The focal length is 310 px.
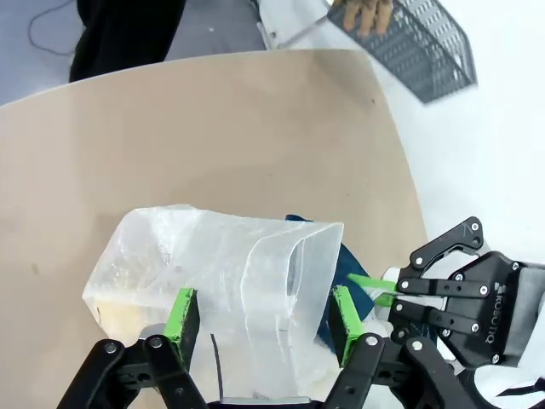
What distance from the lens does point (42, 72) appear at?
95.3 cm

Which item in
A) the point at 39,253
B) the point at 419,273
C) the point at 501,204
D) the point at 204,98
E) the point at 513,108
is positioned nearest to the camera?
the point at 419,273

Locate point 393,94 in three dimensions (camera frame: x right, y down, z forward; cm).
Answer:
(53.4, -50.2, 122.0)

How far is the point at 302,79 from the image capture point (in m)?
0.56

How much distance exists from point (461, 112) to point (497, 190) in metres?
0.37

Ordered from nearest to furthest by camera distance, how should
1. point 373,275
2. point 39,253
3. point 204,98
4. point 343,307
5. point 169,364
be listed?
point 169,364, point 343,307, point 39,253, point 204,98, point 373,275

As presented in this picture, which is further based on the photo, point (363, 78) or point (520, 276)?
point (363, 78)

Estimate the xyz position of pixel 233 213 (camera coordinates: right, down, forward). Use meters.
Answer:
(-0.054, 0.007, 0.429)

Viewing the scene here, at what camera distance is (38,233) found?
270 millimetres

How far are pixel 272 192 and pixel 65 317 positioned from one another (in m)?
0.34

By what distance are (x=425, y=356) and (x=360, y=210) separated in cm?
54.7

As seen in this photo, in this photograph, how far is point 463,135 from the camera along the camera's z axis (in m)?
1.09

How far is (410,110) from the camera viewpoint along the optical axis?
120.5cm

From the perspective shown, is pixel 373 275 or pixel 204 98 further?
pixel 373 275

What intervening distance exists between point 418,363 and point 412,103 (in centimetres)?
133.0

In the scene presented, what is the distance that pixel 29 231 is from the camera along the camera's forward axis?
263 millimetres

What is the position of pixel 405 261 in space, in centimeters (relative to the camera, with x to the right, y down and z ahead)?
(33.2, 13.0, 71.0)

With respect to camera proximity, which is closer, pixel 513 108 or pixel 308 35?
pixel 513 108

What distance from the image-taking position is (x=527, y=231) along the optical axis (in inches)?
39.27

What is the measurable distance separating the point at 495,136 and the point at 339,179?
0.91 m

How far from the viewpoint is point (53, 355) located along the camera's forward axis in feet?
0.84

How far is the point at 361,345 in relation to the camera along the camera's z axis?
0.310 feet

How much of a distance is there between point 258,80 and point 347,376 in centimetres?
48.9
